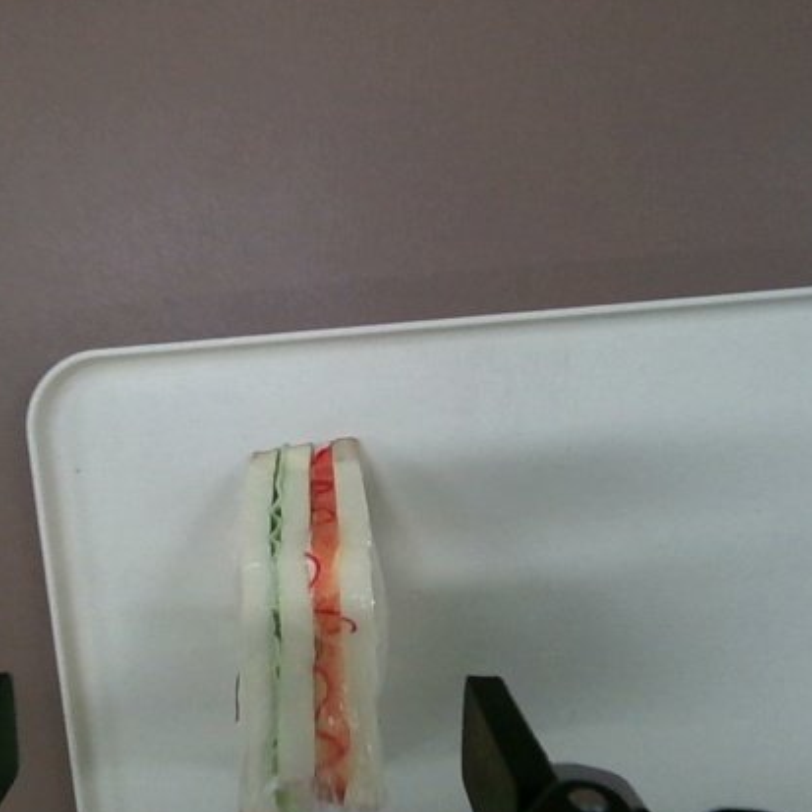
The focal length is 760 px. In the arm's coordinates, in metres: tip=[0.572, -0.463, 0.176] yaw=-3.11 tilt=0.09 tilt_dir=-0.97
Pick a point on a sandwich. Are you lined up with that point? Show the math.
Sandwich: pixel (307, 636)
Where the gripper would land: (283, 553)
Error right in the picture: about 0.009 m
Error up in the picture: about -0.024 m
Picture right, in the arm's axes = (cos(yaw), sin(yaw)) = (cos(-3.11), sin(-3.11)) = (-1.000, -0.032)
Picture up, in the arm's axes = (-sin(yaw), cos(yaw)) = (0.032, -1.000)
Move = error right * picture right + error up * picture up = 0.009 * (-1.000, -0.032) + (-0.024) * (0.032, -1.000) = (-0.010, 0.024) m
New position = tip + move = (0.572, -0.463) + (-0.010, 0.024) = (0.562, -0.439) m
Distance to move = sqrt((-0.010)^2 + 0.024^2) = 0.026 m
Lined up (within 0.02 m)? 0.026 >= 0.02, so no
